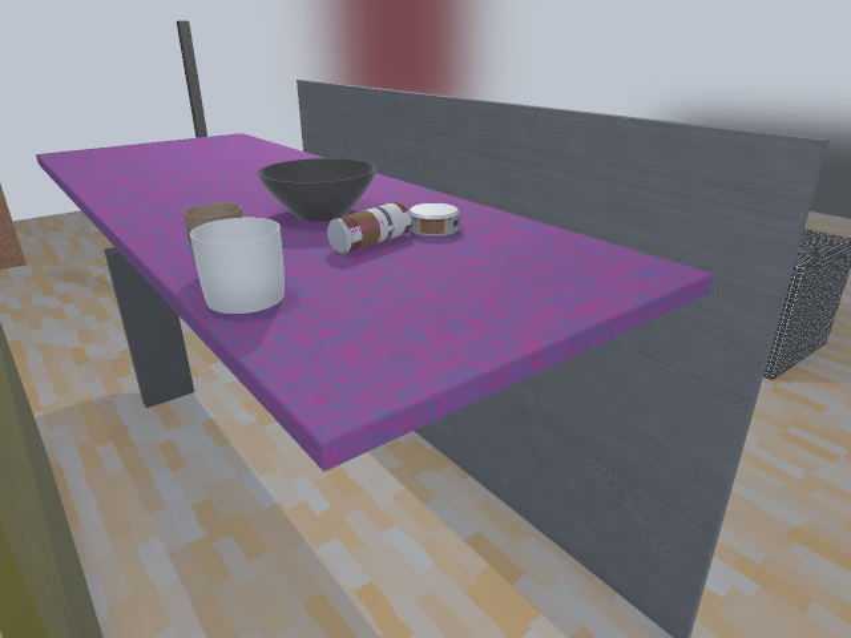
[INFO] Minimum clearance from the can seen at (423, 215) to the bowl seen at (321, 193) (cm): 9.0 centimeters
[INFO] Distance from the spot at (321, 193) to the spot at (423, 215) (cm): 17.3 centimeters
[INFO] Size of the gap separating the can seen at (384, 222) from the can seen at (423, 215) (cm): 0.8 centimeters
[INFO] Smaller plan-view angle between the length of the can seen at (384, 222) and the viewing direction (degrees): 43 deg
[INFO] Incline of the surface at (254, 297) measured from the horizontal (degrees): 85 deg
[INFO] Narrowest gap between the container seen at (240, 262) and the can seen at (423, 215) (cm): 27.3 centimeters
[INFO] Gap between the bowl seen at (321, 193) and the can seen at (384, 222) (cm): 7.3 centimeters
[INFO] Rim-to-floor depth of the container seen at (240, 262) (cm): 8.6 centimeters
